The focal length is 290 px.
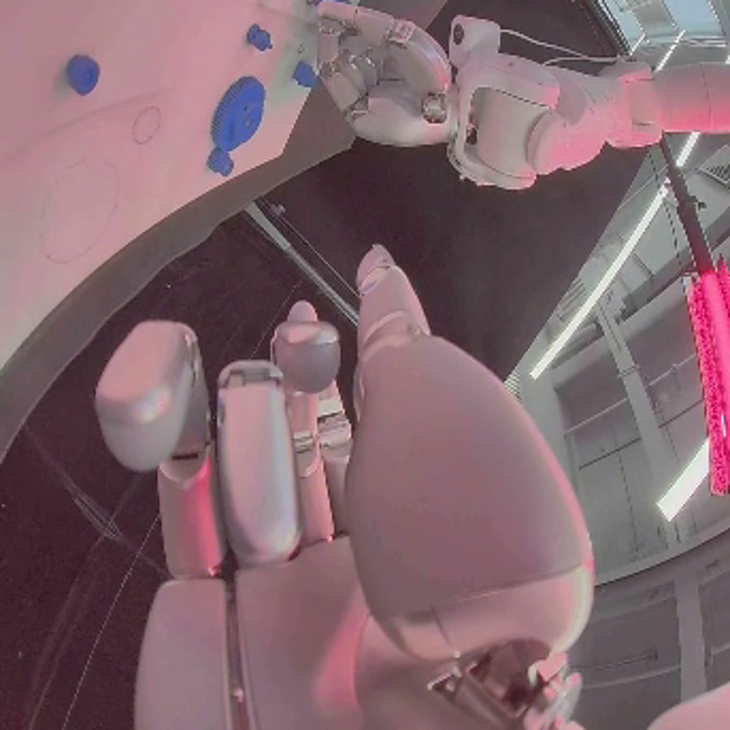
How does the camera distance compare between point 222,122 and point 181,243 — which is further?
point 181,243

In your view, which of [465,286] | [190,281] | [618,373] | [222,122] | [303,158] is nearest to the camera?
[222,122]

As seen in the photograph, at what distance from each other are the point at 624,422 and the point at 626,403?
0.517 ft

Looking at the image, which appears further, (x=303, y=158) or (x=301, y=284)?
(x=301, y=284)

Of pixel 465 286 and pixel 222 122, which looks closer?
pixel 222 122

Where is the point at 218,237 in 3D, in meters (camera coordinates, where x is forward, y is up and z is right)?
(0.754, 0.299, -0.435)

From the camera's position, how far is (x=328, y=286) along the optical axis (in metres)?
1.014

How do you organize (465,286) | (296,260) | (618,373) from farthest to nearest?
1. (618,373)
2. (465,286)
3. (296,260)

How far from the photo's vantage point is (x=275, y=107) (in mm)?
278

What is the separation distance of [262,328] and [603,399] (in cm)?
303.3

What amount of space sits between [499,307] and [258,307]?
3.406 feet

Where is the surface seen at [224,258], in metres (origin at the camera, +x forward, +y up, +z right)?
(0.772, 0.250, -0.418)

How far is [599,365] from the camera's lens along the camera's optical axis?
2.272m

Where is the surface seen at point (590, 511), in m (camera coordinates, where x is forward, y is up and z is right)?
(2.046, -1.126, 2.110)

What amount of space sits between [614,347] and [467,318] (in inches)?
76.59

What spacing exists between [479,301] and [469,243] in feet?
0.740

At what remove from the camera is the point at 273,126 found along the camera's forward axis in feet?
1.004

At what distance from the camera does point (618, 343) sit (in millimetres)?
1978

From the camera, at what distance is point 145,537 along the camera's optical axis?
1.746ft

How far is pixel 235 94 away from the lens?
0.191 meters

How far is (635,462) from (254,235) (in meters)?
3.240

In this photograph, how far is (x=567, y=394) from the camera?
2637mm

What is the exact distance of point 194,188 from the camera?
24.3 centimetres
